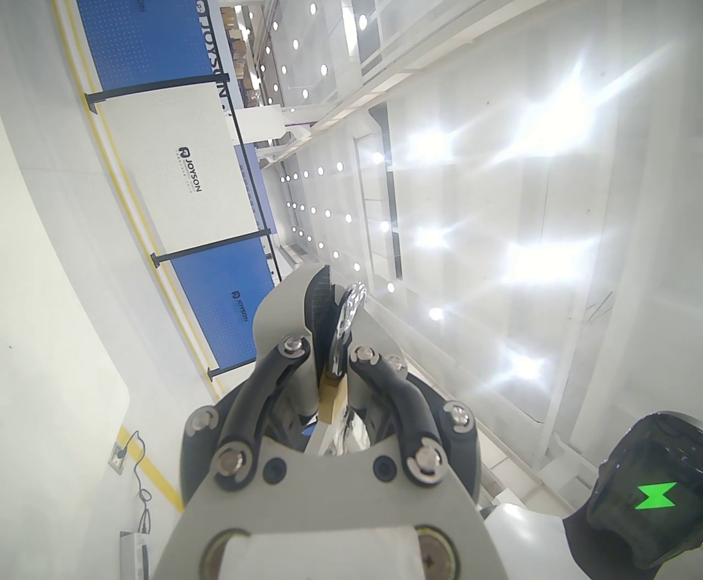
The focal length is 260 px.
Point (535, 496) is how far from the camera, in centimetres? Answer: 489.6 cm
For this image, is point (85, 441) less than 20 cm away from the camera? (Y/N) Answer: N
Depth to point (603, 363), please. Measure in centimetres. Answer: 362.9 cm
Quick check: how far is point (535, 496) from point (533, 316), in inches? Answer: 146.2 in
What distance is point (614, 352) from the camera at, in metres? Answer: 3.457 m
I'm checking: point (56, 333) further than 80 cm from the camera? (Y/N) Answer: N
